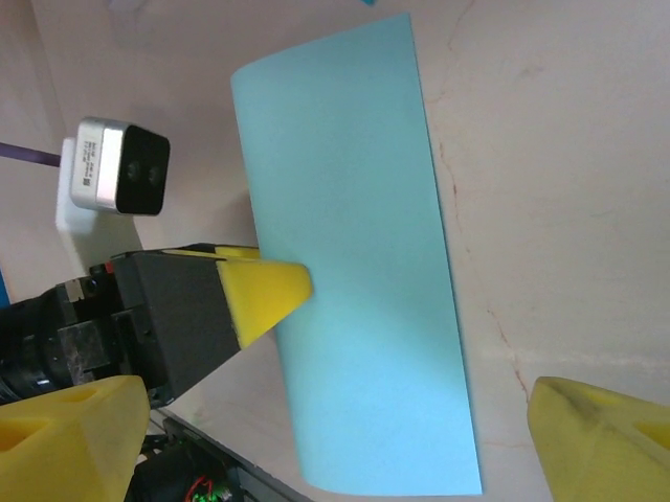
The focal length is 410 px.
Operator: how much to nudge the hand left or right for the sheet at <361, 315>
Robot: Roughly 1.1 cm right for the sheet at <361, 315>.
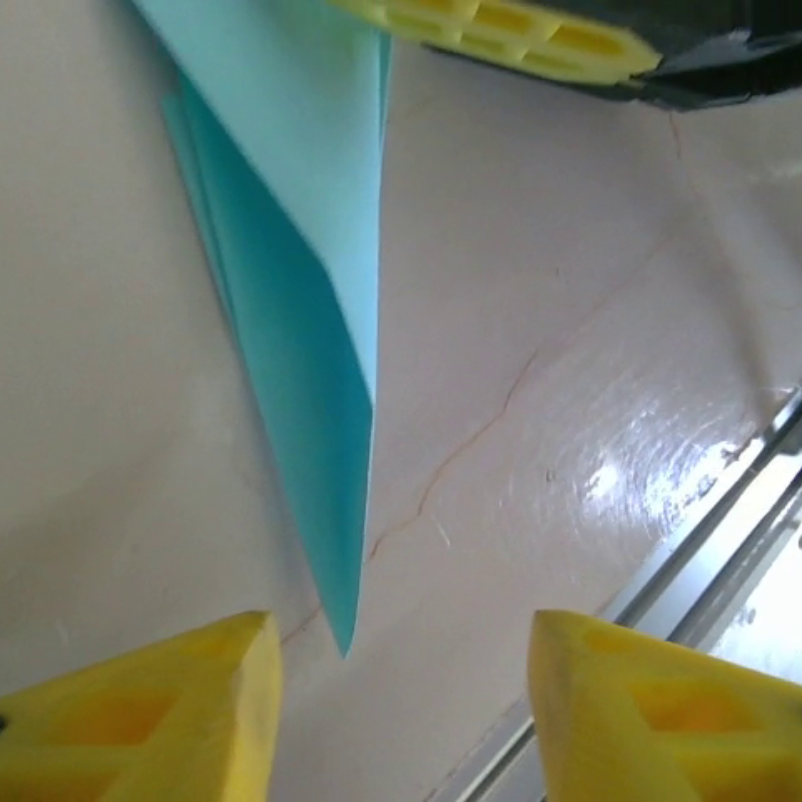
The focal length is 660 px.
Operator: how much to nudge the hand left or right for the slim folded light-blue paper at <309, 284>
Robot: Roughly 1.6 cm left for the slim folded light-blue paper at <309, 284>.
